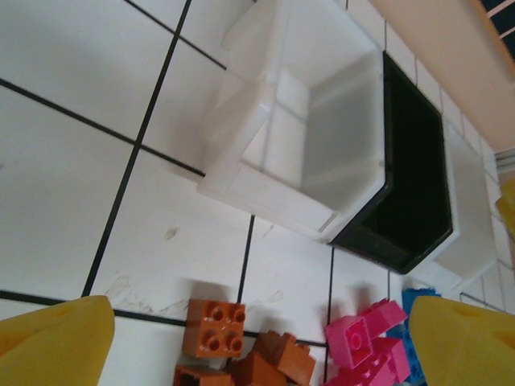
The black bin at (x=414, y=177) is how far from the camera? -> 34.2 cm
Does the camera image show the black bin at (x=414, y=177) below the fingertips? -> no
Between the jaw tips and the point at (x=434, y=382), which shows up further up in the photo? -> the jaw tips
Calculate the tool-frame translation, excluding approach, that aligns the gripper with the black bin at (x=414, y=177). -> 16.9 cm right; 6.3 cm down
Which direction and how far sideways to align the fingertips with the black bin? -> 16.9 cm right
